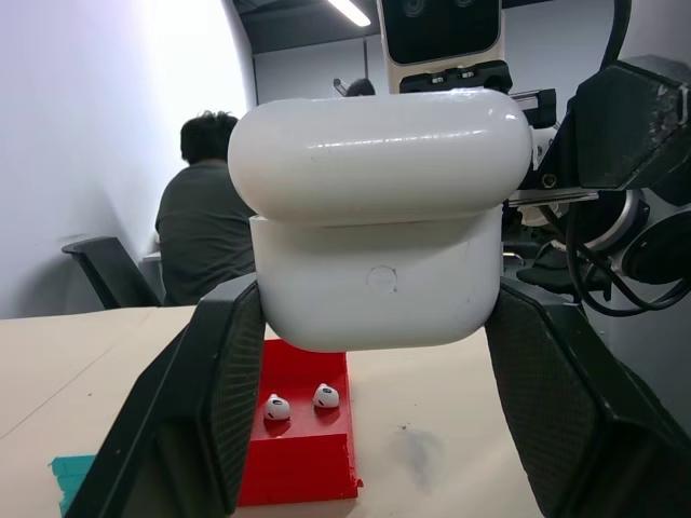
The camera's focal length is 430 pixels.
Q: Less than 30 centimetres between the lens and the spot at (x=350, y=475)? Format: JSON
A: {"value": true}
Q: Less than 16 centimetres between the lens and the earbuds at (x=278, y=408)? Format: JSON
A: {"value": false}
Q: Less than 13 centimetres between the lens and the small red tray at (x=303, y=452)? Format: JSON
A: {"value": false}
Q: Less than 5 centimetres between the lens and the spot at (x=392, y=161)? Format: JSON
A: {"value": false}
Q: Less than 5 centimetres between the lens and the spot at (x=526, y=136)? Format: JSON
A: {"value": false}
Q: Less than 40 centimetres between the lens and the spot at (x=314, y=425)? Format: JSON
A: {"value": true}
